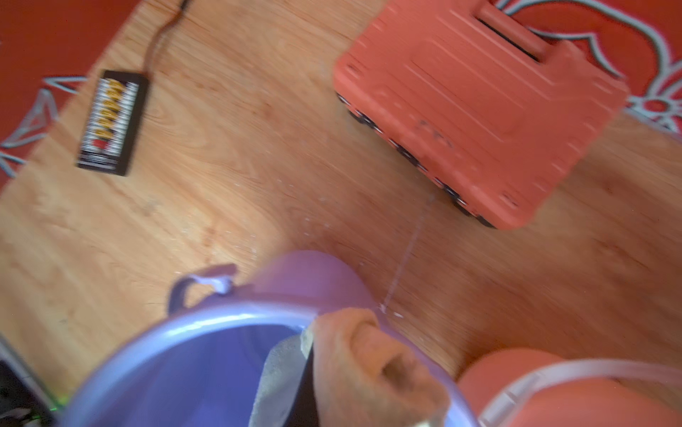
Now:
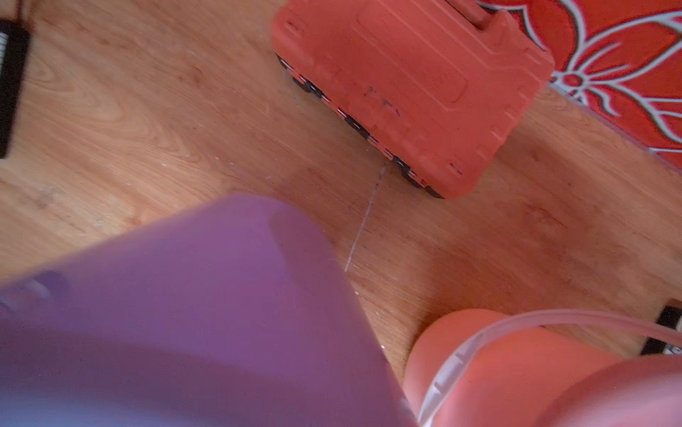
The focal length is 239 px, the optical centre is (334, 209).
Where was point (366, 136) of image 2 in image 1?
[416, 164]
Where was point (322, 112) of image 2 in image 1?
[375, 141]
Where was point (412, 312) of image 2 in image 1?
[459, 343]
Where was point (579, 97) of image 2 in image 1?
[665, 124]
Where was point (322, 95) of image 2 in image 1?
[375, 127]
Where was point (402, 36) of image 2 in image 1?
[455, 72]
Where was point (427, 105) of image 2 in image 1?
[479, 136]
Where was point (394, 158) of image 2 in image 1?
[444, 186]
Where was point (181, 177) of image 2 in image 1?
[249, 196]
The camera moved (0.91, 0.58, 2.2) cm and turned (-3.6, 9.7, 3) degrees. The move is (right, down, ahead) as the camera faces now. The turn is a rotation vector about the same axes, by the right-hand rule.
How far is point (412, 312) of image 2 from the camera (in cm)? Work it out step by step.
Same point in image 1: (459, 343)
Lens distortion: small, but non-square pixels can throw off triangulation
Depth ≈ 28.9 cm
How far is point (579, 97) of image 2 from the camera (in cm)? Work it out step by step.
Same point in image 1: (665, 124)
Lens distortion: small, but non-square pixels can throw off triangulation
Depth ≈ 32.8 cm
